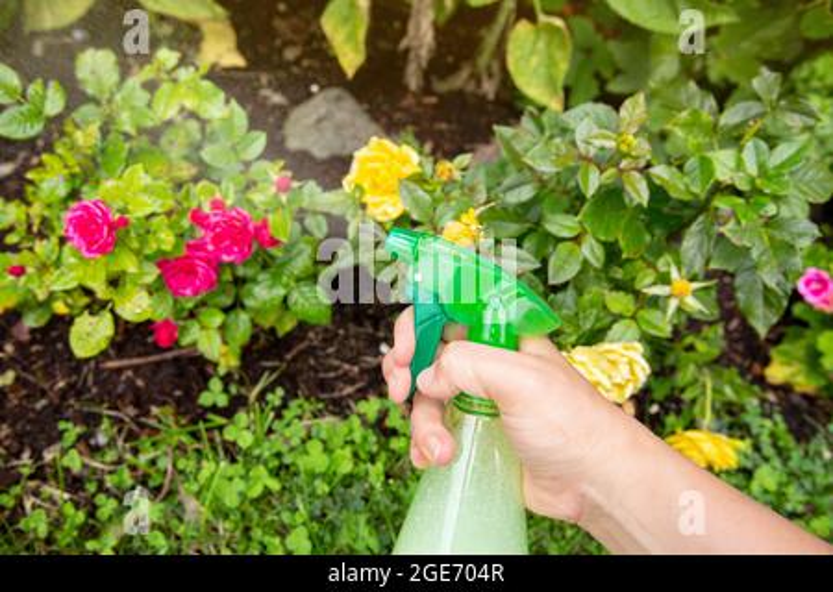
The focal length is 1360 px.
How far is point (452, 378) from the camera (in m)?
0.825
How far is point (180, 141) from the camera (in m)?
1.171
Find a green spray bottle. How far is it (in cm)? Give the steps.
Location: (474, 420)
Opposite edges: (460, 246), (471, 554)
Apparent size = sqrt((471 - 460)**2 + (554 - 246)**2) = 308 px
Actual size ~ 18.8 cm
Depth = focal length * actual size / apparent size = 1360 * 18.8 / 308 = 83.0 cm
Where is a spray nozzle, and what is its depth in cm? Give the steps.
Location: (463, 296)
Opposite edges: (385, 246), (545, 333)
Apparent size = sqrt((545 - 385)**2 + (333 - 246)**2) = 182 px
Actual size ~ 10.5 cm
Depth = focal length * actual size / apparent size = 1360 * 10.5 / 182 = 78.5 cm
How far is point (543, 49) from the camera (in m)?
1.276
